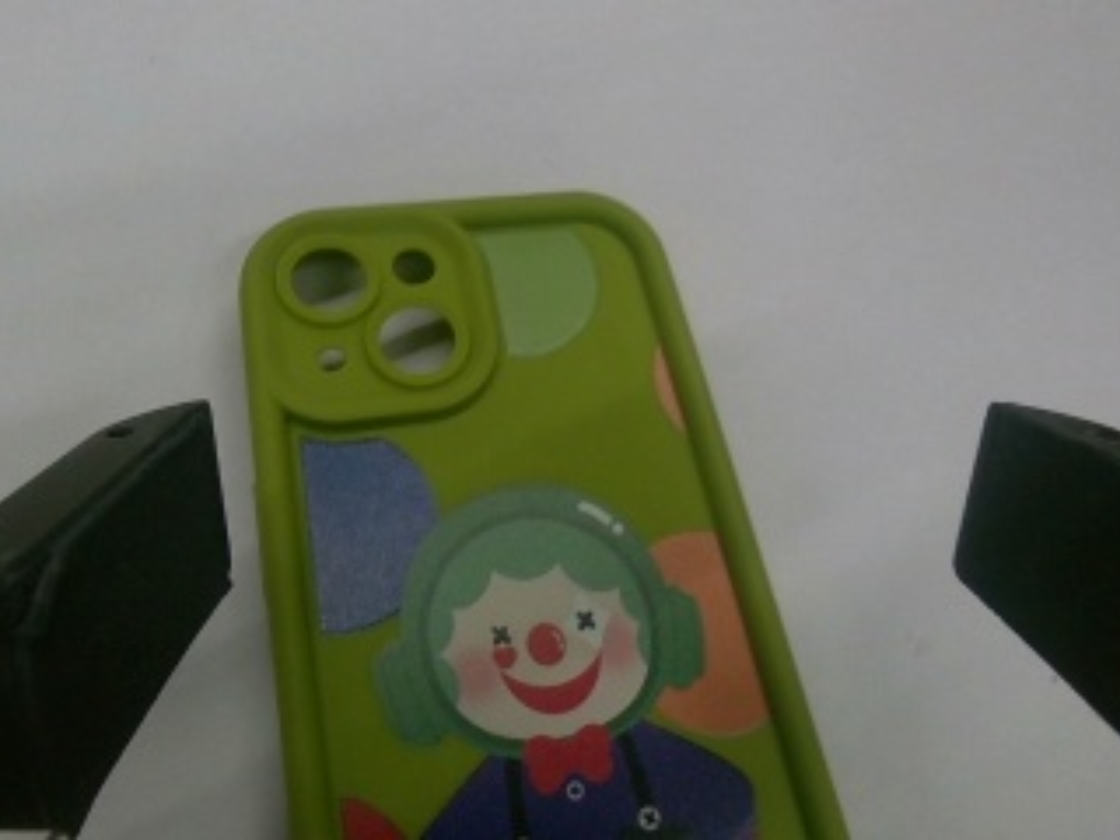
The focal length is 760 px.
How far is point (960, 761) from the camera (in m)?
0.13
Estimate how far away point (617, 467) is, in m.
0.13
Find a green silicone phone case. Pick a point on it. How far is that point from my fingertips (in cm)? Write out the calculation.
Where the fingertips would meet: at (576, 471), depth ≈ 11.4 cm
Green silicone phone case: at (540, 684), depth ≈ 11.1 cm
Forward = object depth - fingertip depth = 11.1 - 11.4 = -0.3 cm
Right of the fingertips ≈ -0.5 cm
Down from the fingertips ≈ 3.1 cm
Total distance = √(forward² + right² + down²) = √((-0.3)² + (-0.5)² + 3.1²) = 3.2 cm
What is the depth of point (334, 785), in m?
0.10
